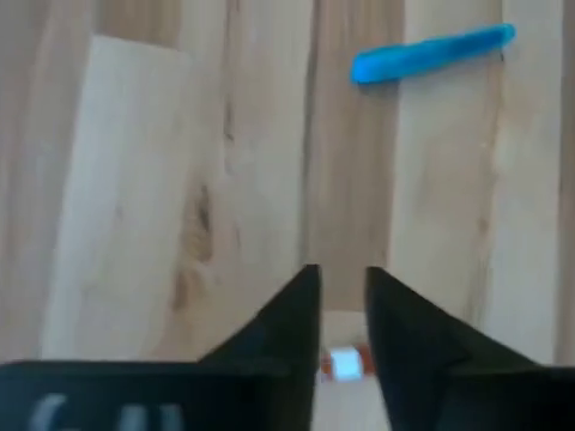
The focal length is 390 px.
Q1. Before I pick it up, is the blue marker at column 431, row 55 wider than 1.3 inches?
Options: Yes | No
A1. No

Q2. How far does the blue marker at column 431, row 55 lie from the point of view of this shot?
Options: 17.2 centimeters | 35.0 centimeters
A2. 17.2 centimeters

